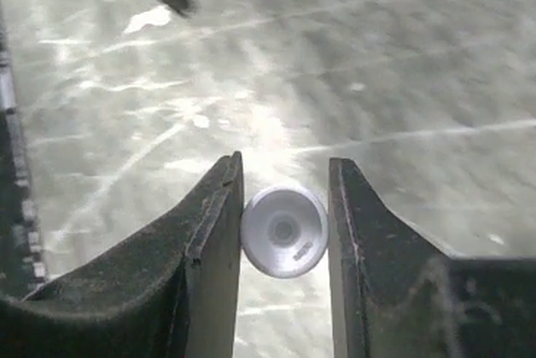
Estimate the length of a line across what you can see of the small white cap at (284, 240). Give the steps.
Actual size ≈ 2.0 cm
Opposite edges: (284, 185), (284, 278)
Size in pixels = 278 - 185 = 93 px
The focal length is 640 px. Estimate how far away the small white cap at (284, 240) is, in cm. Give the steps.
Depth = focal length * actual size / size in pixels = 640 * 2.0 / 93 = 13.8 cm
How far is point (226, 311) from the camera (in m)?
0.117
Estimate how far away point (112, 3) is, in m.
0.417
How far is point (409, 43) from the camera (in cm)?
31.4
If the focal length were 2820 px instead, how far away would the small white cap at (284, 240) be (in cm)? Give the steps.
Depth = focal length * actual size / size in pixels = 2820 * 2.0 / 93 = 60.6 cm
